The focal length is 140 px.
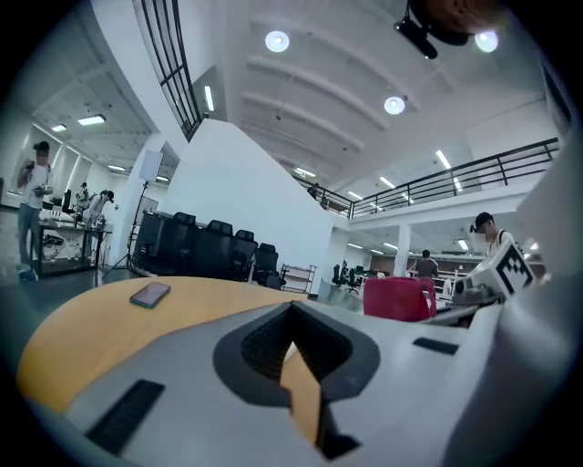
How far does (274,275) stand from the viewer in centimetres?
242.1

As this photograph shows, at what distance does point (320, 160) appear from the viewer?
7.73 m

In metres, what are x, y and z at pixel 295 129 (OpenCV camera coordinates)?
(0.216, -5.069, 5.730)

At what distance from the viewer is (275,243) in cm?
317.2

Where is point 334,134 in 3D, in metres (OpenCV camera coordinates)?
(2.066, -4.715, 5.558)

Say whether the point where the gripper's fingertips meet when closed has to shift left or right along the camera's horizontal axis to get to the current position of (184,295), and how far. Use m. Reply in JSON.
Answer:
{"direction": "left", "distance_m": 0.403}

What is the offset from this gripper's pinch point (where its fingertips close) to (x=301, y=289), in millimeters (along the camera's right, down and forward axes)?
(227, 1262, 3013)

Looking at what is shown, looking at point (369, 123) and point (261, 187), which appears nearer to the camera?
point (261, 187)

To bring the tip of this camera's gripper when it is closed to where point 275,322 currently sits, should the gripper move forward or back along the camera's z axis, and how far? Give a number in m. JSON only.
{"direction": "back", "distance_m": 0.026}

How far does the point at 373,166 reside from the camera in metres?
5.78

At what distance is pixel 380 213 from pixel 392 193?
1.44 m

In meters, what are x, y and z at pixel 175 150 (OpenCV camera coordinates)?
(-2.478, -1.800, 2.165)

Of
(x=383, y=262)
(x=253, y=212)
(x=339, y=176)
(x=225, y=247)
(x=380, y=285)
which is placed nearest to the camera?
(x=380, y=285)

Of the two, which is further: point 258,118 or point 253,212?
point 258,118

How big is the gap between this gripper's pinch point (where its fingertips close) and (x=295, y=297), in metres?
0.75

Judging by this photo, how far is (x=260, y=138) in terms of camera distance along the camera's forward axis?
6549 mm

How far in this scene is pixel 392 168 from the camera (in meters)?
5.29

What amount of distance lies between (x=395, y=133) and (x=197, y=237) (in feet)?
24.96

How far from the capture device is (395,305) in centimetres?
12.5

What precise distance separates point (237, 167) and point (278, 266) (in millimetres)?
2528

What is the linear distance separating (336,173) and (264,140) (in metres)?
4.94

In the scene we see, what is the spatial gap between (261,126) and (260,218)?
571.6 cm

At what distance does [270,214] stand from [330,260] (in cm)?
410.5

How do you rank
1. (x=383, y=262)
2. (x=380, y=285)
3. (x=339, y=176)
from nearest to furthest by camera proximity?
(x=380, y=285)
(x=383, y=262)
(x=339, y=176)

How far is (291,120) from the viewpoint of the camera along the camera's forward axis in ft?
17.29

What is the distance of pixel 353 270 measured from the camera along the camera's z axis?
6.37 meters

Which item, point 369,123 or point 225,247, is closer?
point 225,247
